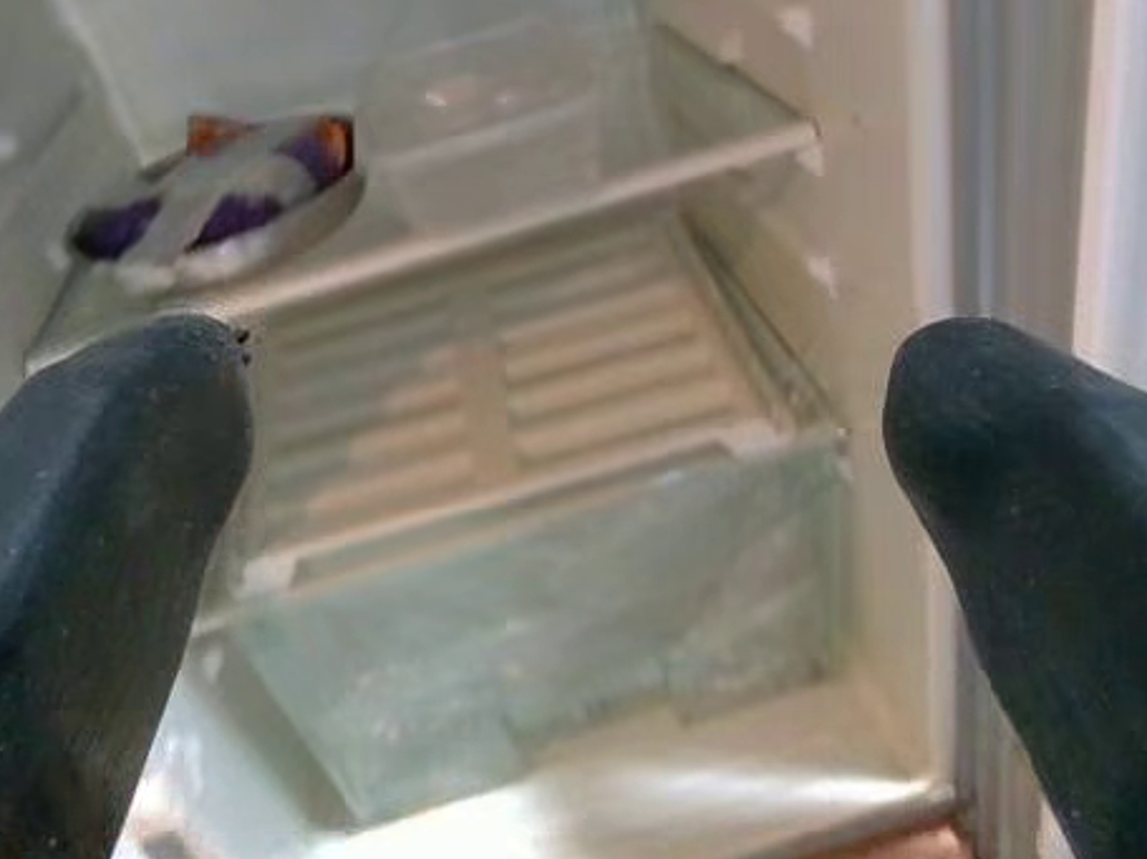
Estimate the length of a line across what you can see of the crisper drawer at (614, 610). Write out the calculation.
True size ≈ 34.5 cm
Edges: (284, 709), (830, 547)
Apparent size = sqrt((830 - 284)^2 + (709 - 547)^2) = 570 px
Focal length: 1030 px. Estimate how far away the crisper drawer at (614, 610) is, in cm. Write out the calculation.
Depth = focal length * true size / apparent size = 1030 * 34.5 / 570 = 62.3 cm
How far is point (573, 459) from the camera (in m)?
0.569
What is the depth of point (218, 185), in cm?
52.6
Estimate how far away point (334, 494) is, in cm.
59.2
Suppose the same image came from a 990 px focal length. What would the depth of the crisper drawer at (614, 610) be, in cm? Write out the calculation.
Depth = focal length * true size / apparent size = 990 * 34.5 / 570 = 59.9 cm
